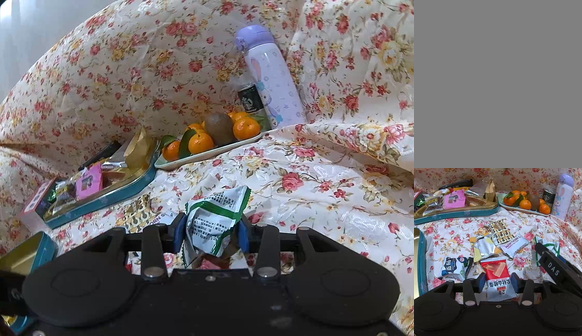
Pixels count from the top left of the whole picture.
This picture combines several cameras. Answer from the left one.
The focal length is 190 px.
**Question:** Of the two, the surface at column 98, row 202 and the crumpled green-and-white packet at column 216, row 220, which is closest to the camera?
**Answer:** crumpled green-and-white packet at column 216, row 220

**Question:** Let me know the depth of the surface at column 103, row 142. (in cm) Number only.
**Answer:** 43.7

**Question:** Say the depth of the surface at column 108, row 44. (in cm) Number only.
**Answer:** 28.9

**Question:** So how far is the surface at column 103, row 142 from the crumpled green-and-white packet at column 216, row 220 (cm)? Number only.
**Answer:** 43.1

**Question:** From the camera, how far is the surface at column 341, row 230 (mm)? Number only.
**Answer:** 116

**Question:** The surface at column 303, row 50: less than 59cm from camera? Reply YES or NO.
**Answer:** YES

